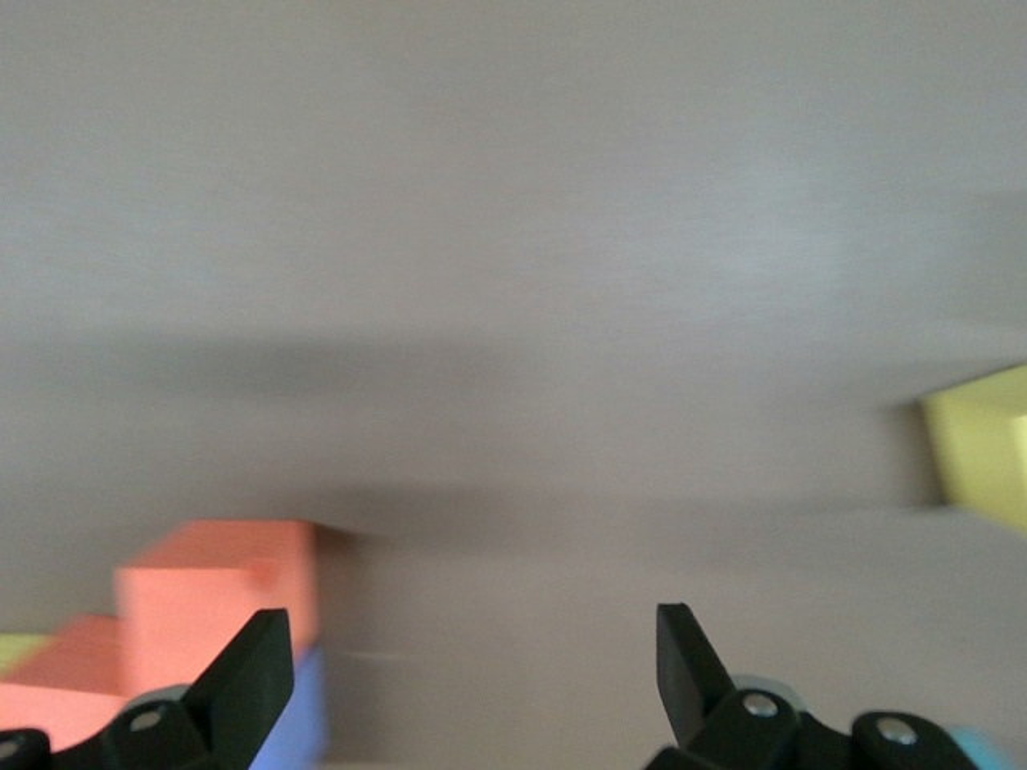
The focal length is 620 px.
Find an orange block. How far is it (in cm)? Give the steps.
Pixel: (190, 589)
Edge pixels: (124, 617), (313, 574)
Size in pixels = √((313 - 124)² + (617 - 574)²) = 194 px
Actual size ≈ 8.6 cm
Distance from the camera = focal length × actual size / size in pixels = 620 × 8.6 / 194 = 27.5 cm
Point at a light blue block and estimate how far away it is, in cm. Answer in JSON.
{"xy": [297, 741], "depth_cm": 31.0}
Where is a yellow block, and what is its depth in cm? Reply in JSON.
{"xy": [974, 417], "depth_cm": 28.7}
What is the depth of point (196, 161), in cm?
29.0
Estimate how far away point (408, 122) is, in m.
0.287
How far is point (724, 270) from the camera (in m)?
0.297
